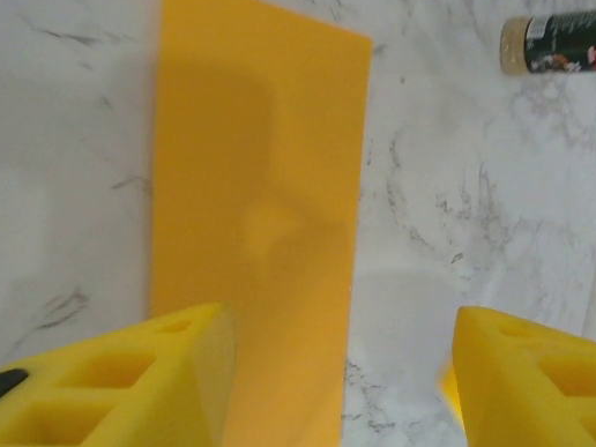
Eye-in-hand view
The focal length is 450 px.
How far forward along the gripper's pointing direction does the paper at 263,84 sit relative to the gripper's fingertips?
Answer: 86 mm
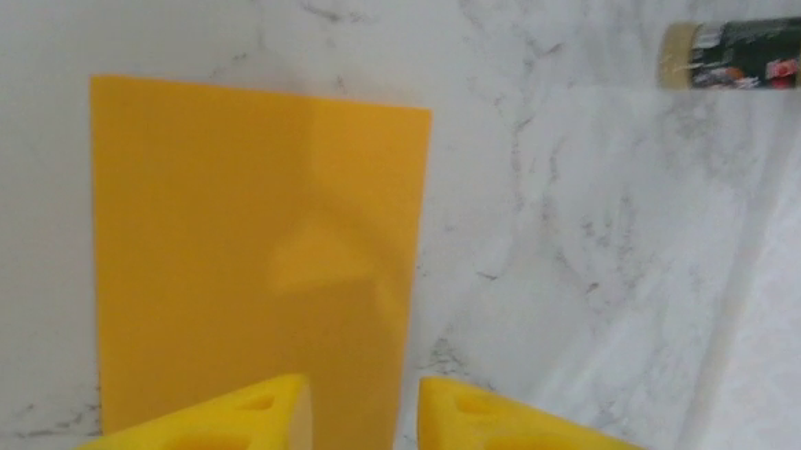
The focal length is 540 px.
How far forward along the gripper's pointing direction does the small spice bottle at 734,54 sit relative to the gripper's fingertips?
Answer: 228 mm
